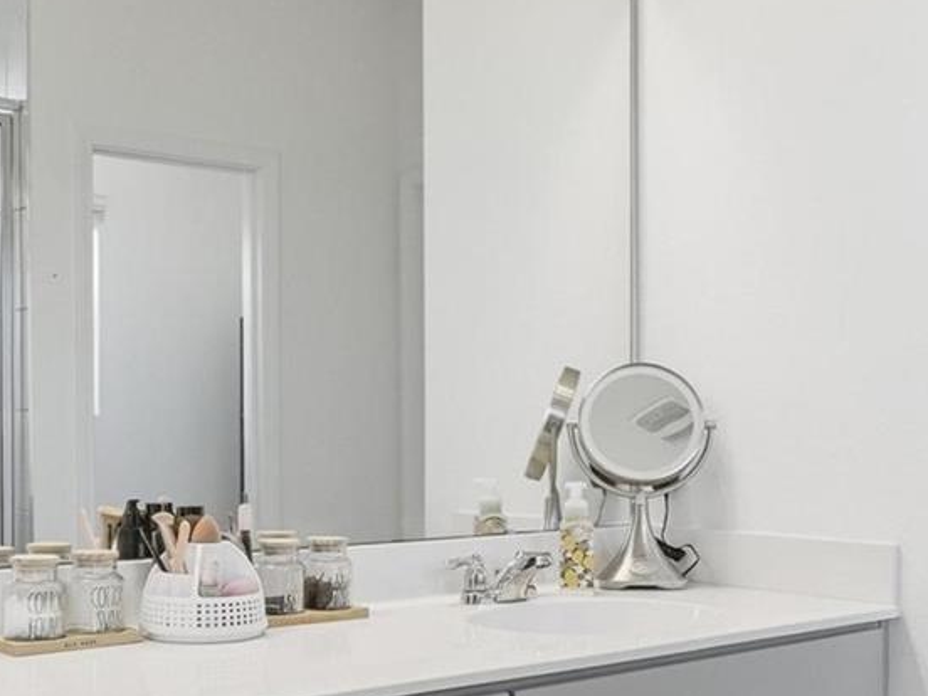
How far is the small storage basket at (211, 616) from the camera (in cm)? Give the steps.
Edges: (139, 606), (265, 609)
True size ≈ 18.2 cm
Size in the image = sqrt((265 - 139)^2 + (609 - 606)^2) = 126 px
Focal length ≈ 1340 px
Depth = focal length * true size / size in the image = 1340 * 18.2 / 126 = 193.6 cm
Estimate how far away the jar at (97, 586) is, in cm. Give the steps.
Edges: (97, 548), (97, 634)
True size ≈ 12.1 cm
Size in the image = 634 - 548 = 86 px
Depth = focal length * true size / size in the image = 1340 * 12.1 / 86 = 188.5 cm
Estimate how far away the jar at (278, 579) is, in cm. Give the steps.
Edges: (274, 531), (286, 616)
True size ≈ 13.1 cm
Size in the image = sqrt((286 - 274)^2 + (616 - 531)^2) = 86 px
Depth = focal length * true size / size in the image = 1340 * 13.1 / 86 = 204.1 cm
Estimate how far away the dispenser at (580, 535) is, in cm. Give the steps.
Edges: (579, 481), (574, 590)
True size ≈ 19.7 cm
Size in the image = sqrt((579 - 574)^2 + (590 - 481)^2) = 109 px
Depth = focal length * true size / size in the image = 1340 * 19.7 / 109 = 242.2 cm
